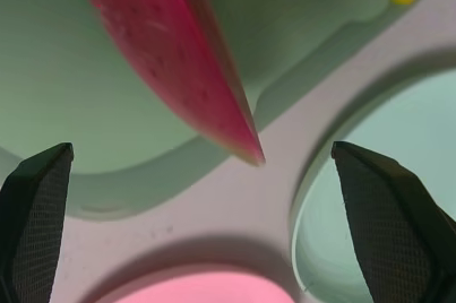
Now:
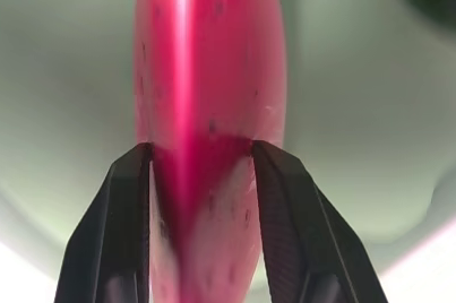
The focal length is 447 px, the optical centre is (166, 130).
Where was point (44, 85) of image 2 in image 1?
out of view
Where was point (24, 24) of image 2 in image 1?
out of view
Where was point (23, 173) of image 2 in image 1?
out of view
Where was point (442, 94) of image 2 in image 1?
[267, 32]
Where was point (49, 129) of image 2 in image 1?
out of view
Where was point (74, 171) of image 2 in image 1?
out of view
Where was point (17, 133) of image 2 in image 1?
out of view
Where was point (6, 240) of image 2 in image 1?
out of view
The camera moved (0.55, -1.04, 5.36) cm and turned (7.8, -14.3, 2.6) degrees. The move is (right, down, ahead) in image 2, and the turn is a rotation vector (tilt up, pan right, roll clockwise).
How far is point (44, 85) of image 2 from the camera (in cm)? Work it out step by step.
In image 1: out of view, so can't triangulate
Depth ≈ 15.1 cm
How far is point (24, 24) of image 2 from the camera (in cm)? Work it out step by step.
In image 1: out of view, so can't triangulate
Depth ≈ 14.5 cm
